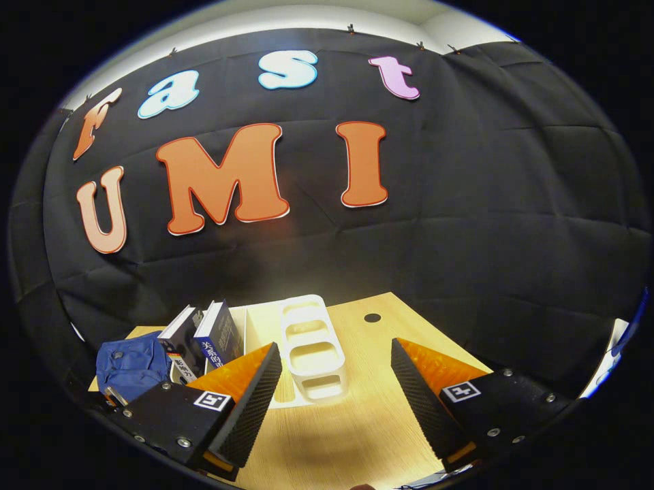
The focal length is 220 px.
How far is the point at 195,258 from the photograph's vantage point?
1.906ft

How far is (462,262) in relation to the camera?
717 mm

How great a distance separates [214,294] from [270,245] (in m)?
0.271

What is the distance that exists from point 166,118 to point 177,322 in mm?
647

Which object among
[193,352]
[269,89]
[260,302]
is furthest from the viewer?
[260,302]

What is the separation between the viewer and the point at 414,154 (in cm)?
67.9

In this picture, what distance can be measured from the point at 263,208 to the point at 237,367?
1.793 feet

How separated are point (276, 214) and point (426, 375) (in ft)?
1.927

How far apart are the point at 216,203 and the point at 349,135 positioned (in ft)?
1.484

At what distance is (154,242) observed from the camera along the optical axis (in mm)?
523

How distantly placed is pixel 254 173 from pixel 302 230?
9.30 inches

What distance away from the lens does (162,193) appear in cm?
49.0

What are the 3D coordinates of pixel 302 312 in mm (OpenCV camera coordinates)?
(-55, 171, 465)

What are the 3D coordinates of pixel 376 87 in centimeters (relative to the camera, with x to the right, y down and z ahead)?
(17.4, -63.1, 56.5)

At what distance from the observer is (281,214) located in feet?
2.014

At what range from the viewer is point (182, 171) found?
0.488 m

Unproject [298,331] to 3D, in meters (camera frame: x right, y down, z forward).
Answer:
(-0.059, 0.204, 0.422)

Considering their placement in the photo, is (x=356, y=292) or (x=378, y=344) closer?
(x=378, y=344)

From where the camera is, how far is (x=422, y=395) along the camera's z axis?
0.070m

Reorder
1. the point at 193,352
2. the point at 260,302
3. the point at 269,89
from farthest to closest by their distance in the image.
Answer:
the point at 260,302 > the point at 269,89 > the point at 193,352

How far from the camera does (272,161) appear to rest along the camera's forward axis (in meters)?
0.557

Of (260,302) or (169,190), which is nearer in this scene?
(169,190)

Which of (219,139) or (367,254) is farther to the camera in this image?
(367,254)
